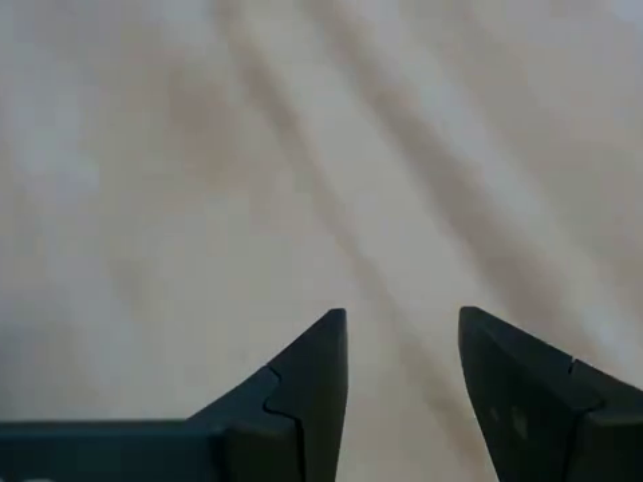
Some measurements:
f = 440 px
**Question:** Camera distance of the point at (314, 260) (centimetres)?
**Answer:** Estimated at 20.9cm.

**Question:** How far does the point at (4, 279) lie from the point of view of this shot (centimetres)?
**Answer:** 24.0cm from the camera.

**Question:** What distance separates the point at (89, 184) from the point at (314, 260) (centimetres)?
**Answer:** It's about 13.5cm.

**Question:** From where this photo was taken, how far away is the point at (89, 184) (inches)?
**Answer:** Its depth is about 9.7in.

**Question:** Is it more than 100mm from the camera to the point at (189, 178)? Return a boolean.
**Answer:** True

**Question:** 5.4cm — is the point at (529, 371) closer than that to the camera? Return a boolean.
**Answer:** False

